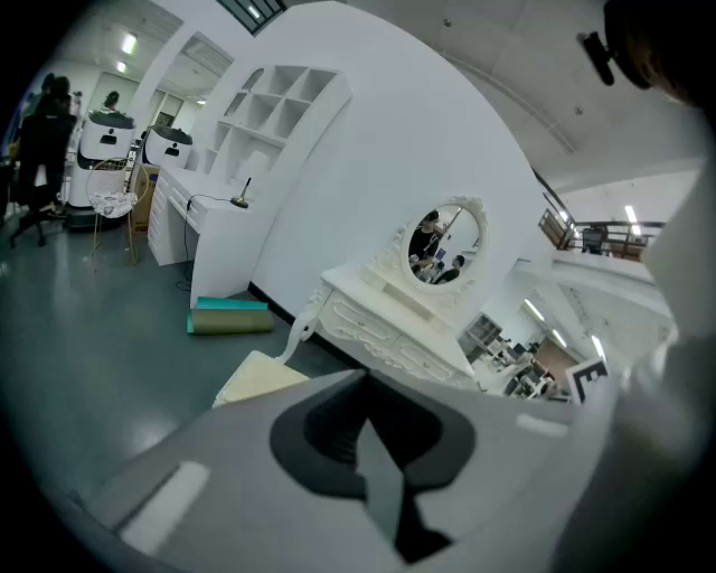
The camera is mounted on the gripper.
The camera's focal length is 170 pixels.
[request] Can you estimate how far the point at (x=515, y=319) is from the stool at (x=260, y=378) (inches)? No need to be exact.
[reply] 206
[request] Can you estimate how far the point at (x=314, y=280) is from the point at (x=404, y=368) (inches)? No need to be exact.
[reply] 34
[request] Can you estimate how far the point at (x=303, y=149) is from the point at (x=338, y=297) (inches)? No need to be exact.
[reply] 42
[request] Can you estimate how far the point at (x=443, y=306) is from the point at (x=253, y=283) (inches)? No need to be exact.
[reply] 63
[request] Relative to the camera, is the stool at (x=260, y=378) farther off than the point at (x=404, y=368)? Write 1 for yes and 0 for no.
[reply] 0
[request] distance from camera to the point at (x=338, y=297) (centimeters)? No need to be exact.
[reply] 79
